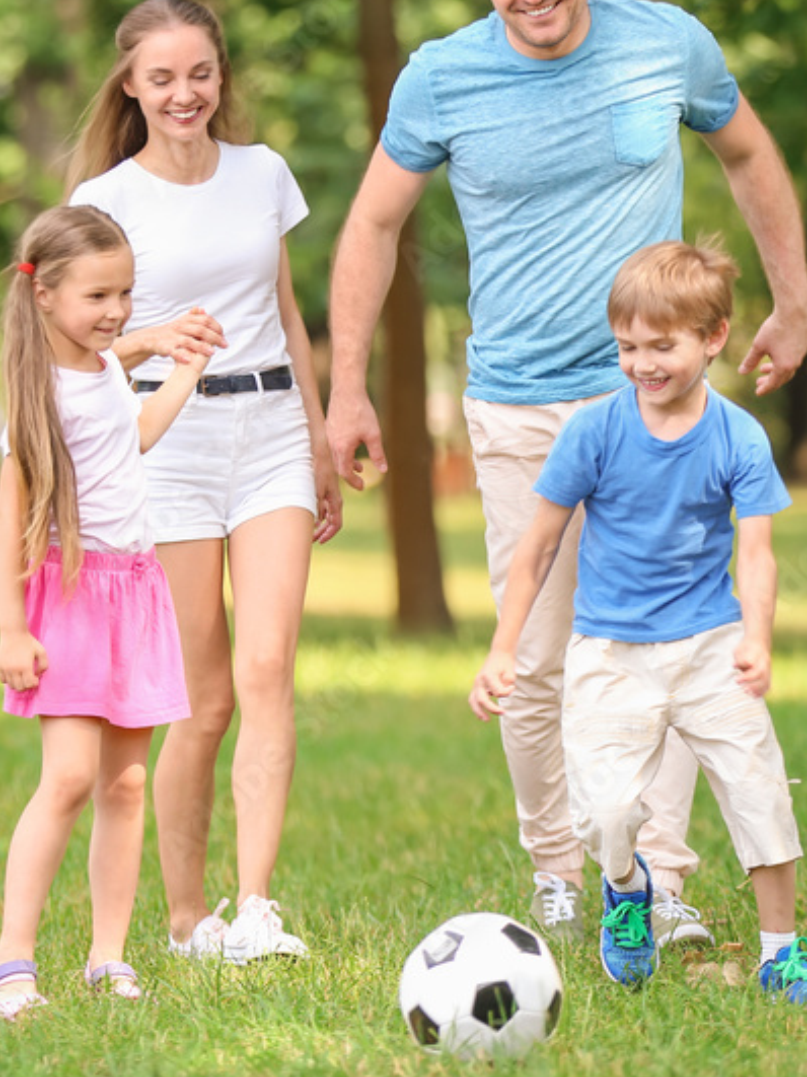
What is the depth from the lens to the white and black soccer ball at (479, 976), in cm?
863.3
